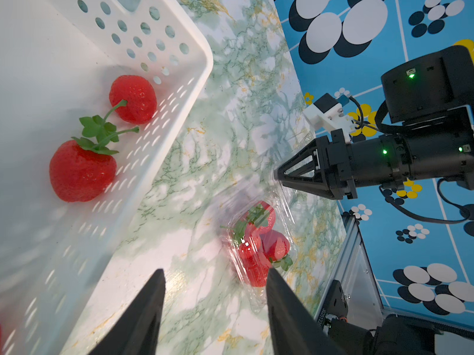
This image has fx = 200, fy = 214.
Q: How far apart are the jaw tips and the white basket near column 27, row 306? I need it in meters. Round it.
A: 0.12 meters
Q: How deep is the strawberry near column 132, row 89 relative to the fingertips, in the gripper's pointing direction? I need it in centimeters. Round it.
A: 12 centimeters
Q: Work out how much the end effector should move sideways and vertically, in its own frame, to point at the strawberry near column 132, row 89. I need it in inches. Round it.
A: 3 inches to the left, then 3 inches up
